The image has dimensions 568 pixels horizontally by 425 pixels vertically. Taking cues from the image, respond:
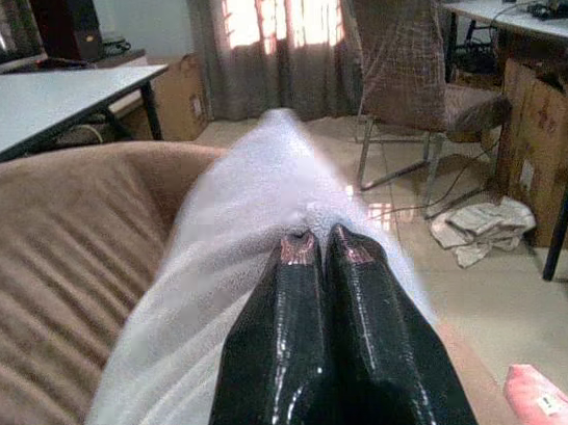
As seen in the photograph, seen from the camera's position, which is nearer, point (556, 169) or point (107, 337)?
point (107, 337)

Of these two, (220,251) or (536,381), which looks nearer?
(220,251)

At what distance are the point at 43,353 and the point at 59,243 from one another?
0.14 meters

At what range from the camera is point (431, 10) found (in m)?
1.24

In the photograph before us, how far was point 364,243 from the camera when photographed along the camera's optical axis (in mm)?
87

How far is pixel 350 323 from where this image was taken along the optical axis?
0.07m

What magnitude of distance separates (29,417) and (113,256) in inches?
8.49

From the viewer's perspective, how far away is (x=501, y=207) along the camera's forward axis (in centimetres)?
144.9

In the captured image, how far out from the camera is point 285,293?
0.229 feet

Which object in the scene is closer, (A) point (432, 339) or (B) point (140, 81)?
(A) point (432, 339)

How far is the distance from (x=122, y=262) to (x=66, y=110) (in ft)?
1.41

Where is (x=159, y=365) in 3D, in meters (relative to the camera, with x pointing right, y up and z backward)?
(-0.038, -0.047, -0.130)

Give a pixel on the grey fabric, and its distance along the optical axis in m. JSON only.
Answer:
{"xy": [259, 186], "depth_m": 0.145}

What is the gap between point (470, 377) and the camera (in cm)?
59.3

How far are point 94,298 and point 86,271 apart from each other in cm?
3.7

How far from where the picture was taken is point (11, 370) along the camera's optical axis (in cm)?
44.4

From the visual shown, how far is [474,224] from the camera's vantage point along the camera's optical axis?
1.41 meters

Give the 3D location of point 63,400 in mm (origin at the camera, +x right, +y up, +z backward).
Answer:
(-249, -213, -481)
